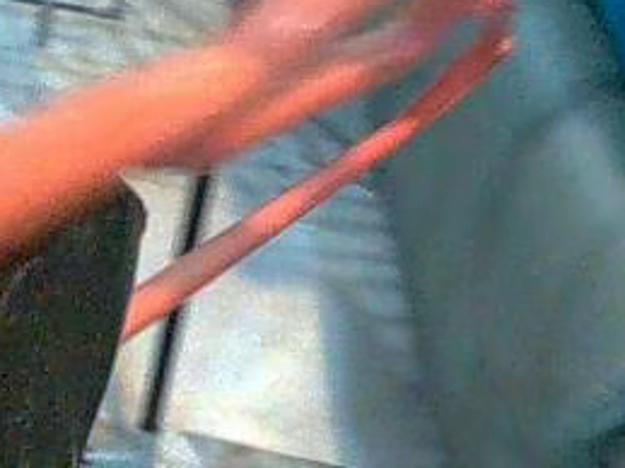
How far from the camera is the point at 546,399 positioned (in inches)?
28.05

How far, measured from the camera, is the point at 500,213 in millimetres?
790

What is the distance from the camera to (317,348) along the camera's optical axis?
40.67 inches

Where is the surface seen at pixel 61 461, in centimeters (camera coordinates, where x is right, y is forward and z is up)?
(-2.0, 8.1, -1.8)

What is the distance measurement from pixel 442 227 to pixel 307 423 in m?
0.24

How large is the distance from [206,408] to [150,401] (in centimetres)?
12.0

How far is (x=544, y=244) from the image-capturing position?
2.403 feet

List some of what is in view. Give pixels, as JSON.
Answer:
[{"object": "blurred hanger", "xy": [189, 102]}]

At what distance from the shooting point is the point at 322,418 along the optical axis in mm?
982

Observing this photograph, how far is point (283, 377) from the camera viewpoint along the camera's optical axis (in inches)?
39.27

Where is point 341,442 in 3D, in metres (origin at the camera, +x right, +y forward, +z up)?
(0.031, 0.972, -0.206)

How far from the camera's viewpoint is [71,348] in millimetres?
81

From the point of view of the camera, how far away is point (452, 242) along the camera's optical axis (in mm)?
894
